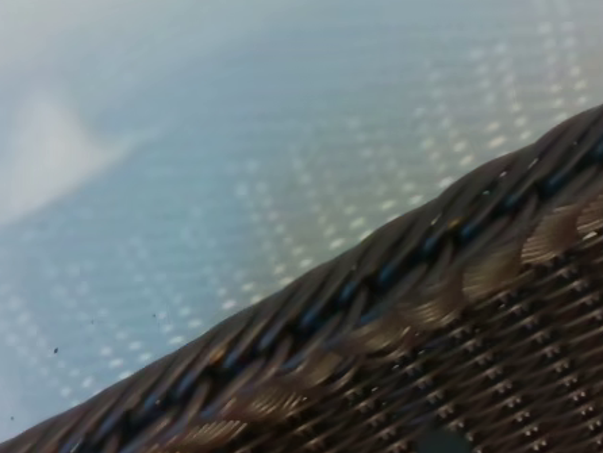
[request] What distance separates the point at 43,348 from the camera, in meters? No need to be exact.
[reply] Along the camera's viewing axis, the point at 43,348 is 0.26 m out.
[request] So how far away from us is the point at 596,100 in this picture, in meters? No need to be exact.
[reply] Judging by eye, the point at 596,100 is 0.26 m from the camera.
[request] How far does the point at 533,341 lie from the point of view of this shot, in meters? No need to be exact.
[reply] The depth of the point at 533,341 is 0.26 m.
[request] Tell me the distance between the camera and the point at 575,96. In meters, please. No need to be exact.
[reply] Relative to the camera, the point at 575,96 sits at a depth of 0.26 m.
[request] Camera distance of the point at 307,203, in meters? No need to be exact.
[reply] The distance between the lens and the point at 307,203 is 0.26 m.
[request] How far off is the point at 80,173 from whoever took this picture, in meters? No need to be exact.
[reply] From the viewpoint of this photo, the point at 80,173 is 0.26 m away.
